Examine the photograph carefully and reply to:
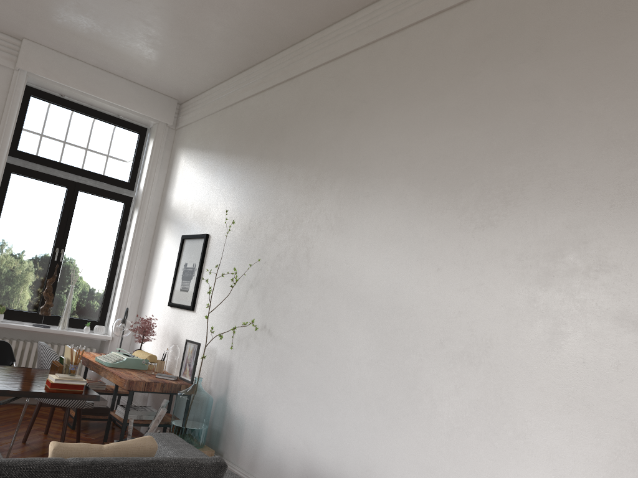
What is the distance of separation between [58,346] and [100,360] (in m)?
1.58

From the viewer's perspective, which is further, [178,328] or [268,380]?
[178,328]

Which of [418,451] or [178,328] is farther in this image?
[178,328]

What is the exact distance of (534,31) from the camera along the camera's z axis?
10.1 ft

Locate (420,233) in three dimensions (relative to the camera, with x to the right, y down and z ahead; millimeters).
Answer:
(630, -112, 3439)

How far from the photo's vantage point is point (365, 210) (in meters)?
3.90

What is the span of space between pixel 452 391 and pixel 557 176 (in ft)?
4.12

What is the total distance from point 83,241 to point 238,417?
3479mm

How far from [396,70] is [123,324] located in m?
3.87

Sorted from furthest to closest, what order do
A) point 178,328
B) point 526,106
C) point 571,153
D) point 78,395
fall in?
point 178,328
point 78,395
point 526,106
point 571,153

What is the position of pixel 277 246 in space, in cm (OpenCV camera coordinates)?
(-35, -4, 470)

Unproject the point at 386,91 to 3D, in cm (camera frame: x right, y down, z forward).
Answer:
(49, -116, 400)

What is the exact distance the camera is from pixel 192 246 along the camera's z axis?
19.8ft

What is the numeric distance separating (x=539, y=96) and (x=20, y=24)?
5332 mm

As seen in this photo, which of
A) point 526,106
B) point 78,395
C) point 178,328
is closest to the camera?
point 526,106

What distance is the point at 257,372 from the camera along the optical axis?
4.52 m

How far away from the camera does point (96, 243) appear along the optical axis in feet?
22.6

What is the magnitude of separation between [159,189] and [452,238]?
15.9ft

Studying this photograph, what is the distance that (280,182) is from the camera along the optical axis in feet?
16.0

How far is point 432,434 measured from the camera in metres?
3.04

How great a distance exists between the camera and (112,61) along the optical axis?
6.26 m

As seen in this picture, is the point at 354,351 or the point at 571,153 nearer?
the point at 571,153

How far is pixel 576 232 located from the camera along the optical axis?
2641 millimetres
